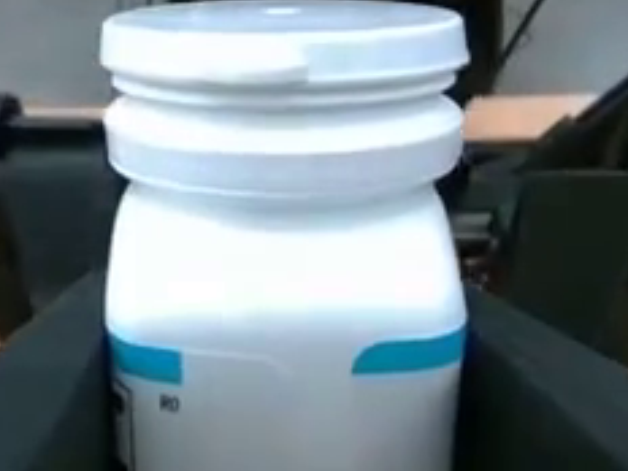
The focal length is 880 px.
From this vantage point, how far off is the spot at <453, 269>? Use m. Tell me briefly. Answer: The depth of the spot at <453, 269> is 0.088 metres.
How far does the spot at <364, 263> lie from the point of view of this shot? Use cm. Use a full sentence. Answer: The distance from the camera to the spot at <364, 263> is 8.1 centimetres.
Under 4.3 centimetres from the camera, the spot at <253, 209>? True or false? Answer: false
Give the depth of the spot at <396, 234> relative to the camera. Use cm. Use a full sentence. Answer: From the lens, the spot at <396, 234> is about 8.3 centimetres away.
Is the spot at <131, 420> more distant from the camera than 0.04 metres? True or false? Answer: true
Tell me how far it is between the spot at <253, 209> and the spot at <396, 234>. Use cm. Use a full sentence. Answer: The vector from the spot at <253, 209> to the spot at <396, 234> has a length of 1.4 centimetres.
